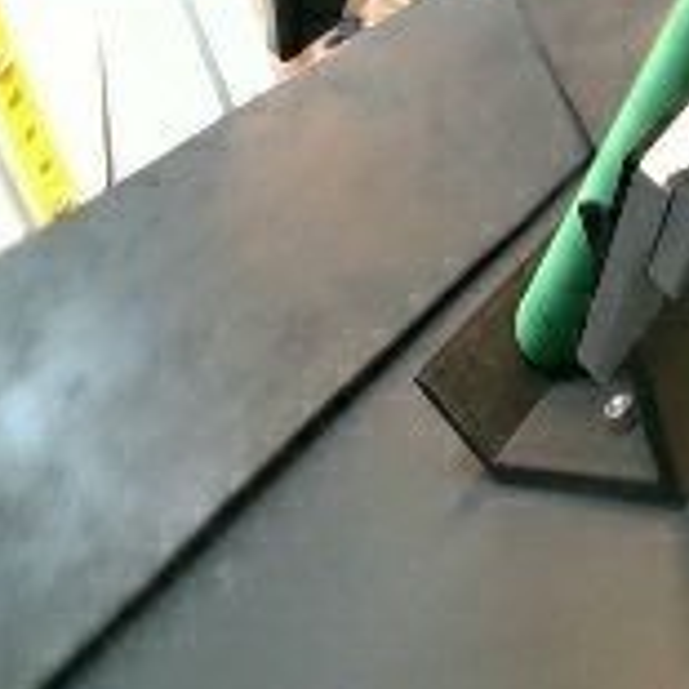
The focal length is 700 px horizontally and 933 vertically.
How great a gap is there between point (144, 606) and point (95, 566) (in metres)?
0.03

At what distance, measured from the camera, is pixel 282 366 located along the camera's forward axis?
1.334 feet

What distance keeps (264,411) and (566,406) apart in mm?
182

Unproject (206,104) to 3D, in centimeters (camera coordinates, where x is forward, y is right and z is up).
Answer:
(60.2, -11.8, 15.5)

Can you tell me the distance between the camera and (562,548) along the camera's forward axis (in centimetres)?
21.5

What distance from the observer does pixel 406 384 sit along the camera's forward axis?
0.39m

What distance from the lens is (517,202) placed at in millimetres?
495

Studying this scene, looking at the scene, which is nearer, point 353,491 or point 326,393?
point 353,491

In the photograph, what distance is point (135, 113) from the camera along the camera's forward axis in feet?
1.90

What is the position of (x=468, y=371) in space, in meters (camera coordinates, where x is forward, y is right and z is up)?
(0.278, 0.050, -0.008)

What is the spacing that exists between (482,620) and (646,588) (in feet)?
0.16

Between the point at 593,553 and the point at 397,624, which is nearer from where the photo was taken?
the point at 593,553

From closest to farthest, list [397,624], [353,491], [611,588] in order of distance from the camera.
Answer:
1. [611,588]
2. [397,624]
3. [353,491]

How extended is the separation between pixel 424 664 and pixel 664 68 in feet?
0.50

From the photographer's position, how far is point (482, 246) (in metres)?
0.47

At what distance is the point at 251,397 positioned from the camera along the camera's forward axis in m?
0.40

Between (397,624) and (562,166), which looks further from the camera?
(562,166)

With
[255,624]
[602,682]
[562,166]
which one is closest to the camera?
[602,682]

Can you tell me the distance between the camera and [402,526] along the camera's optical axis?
277 mm

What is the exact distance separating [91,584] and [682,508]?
0.26 metres

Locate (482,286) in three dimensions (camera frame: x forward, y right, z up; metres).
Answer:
(0.445, 0.089, 0.028)

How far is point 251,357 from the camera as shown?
408 mm

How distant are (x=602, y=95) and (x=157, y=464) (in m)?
0.39
